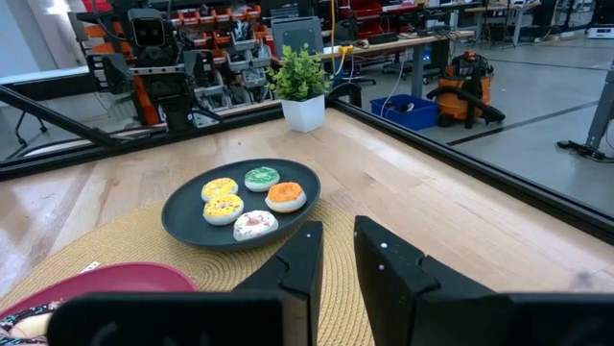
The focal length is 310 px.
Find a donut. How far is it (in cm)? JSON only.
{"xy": [256, 222], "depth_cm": 34.0}
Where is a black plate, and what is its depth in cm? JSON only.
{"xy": [184, 222], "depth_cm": 37.1}
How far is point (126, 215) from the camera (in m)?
0.416
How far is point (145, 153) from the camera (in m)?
0.628
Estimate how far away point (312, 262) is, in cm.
7.0
